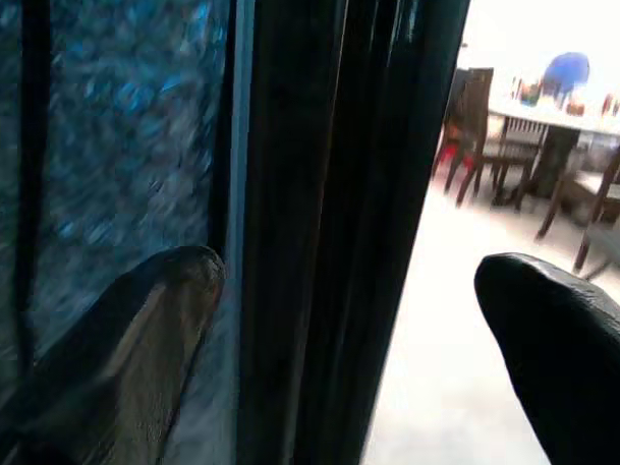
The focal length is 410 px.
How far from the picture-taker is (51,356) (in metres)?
0.06

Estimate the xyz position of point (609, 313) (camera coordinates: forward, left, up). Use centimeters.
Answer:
(6.8, -4.9, -1.3)

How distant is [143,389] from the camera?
63 millimetres

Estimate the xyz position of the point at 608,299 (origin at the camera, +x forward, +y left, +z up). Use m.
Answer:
(0.073, -0.053, -0.012)

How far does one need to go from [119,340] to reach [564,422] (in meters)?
0.07

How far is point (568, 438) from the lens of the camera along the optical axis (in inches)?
2.70

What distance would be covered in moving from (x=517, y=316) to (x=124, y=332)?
7.4 centimetres

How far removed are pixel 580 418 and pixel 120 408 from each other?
71mm

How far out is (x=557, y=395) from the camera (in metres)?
0.07

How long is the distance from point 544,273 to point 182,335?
0.07 m

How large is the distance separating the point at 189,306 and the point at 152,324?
0.02m

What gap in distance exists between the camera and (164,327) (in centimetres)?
7.0

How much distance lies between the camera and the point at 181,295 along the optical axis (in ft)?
0.26

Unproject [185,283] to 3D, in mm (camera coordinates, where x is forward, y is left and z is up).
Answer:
(80, 24, -10)

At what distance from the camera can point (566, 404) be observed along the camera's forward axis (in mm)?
70

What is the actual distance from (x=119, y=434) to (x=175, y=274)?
29 millimetres

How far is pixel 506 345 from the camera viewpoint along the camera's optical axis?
88mm

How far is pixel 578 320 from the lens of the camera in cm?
6.9
